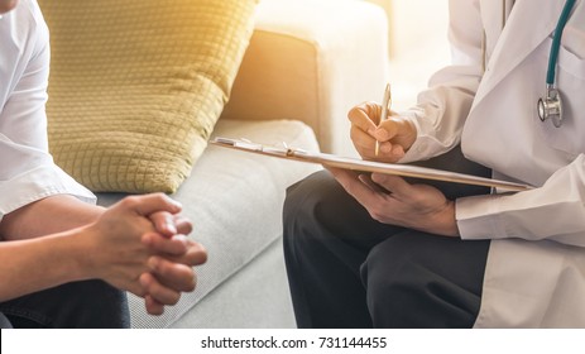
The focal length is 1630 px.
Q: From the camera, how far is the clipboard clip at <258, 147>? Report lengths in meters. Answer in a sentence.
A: Its depth is about 1.54 meters.
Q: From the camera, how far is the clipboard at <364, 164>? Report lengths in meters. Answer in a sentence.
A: Its depth is about 1.54 meters.
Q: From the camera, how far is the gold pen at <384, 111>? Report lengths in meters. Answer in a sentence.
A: Its depth is about 1.72 meters.
